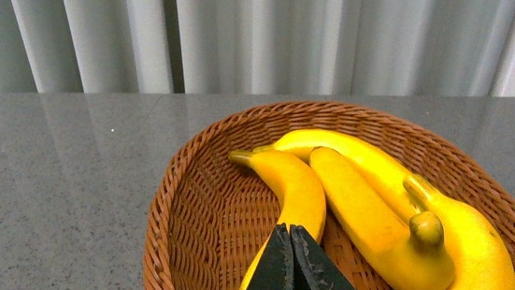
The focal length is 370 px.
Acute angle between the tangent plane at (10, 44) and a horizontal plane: 89°
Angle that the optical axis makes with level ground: 29°
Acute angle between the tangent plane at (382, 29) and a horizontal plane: 87°
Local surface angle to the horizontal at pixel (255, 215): 2°
